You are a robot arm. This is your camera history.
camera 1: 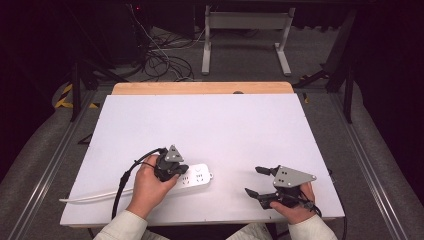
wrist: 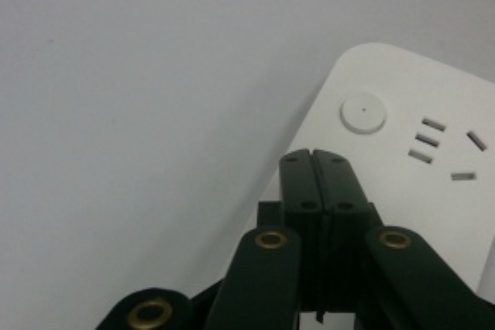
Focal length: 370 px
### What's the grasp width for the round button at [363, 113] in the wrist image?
0.6 inches.

